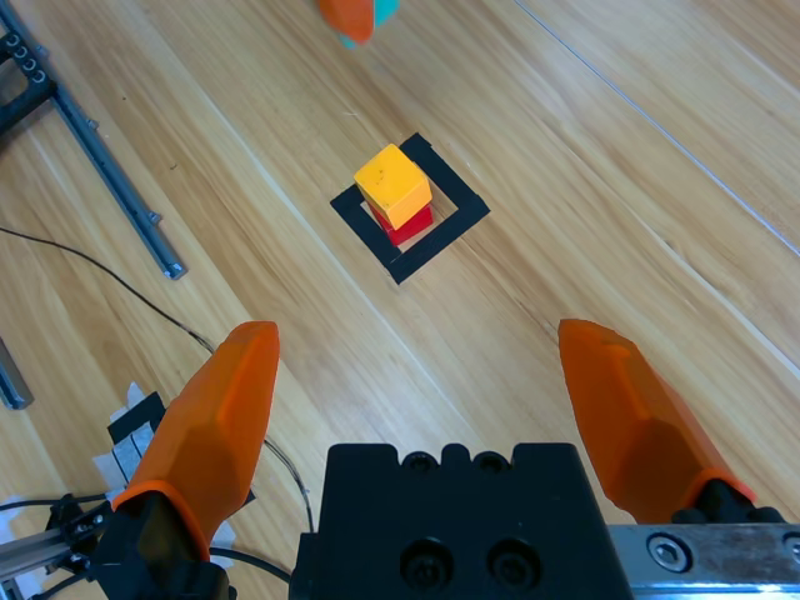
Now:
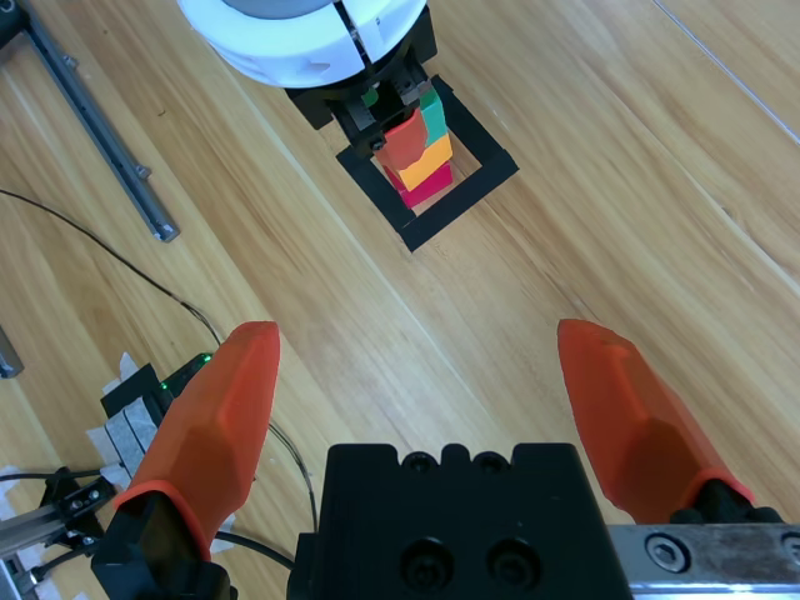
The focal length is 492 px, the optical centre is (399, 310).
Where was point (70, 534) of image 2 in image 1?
[74, 558]
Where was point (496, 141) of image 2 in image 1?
[470, 188]
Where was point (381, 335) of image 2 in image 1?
[372, 359]
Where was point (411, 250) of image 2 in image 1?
[398, 283]
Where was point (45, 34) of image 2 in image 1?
[70, 100]
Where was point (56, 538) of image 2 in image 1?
[60, 561]
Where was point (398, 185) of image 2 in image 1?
[385, 225]
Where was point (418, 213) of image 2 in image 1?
[403, 250]
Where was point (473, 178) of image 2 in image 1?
[450, 219]
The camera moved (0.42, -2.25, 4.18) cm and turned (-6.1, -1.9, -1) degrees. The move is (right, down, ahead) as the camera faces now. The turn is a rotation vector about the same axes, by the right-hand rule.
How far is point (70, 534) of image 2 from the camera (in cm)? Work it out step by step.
In image 1: (74, 558)
Lens distortion: small
Without the rotation = (74, 558) rotated by (6.1, 1.9, 1) degrees = (107, 486)
Parallax in y = 486 - 534 = -48 px
Pixels from centre = 486 - 310 = 176 px
Depth = (focal length · move down - pixels from centre · move ahead) / parallax = (492 · (-2.25) - 176 · 4.18) / (-48) = (-1107 - 735.68) / (-48) = -1842.68 / (-48) = 38.4 cm
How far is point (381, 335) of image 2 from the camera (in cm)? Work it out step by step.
In image 1: (372, 359)
Lens distortion: small
Without the rotation = (372, 359) rotated by (6.1, 1.9, 1) degrees = (388, 306)
Parallax in y = 306 - 335 = -29 px
Pixels from centre = 306 - 310 = -4 px
Depth = (focal length · move down - pixels from centre · move ahead) / parallax = (492 · (-2.25) - (-4) · 4.18) / (-29) = (-1107 - (-16.72)) / (-29) = -1090.28 / (-29) = 37.6 cm
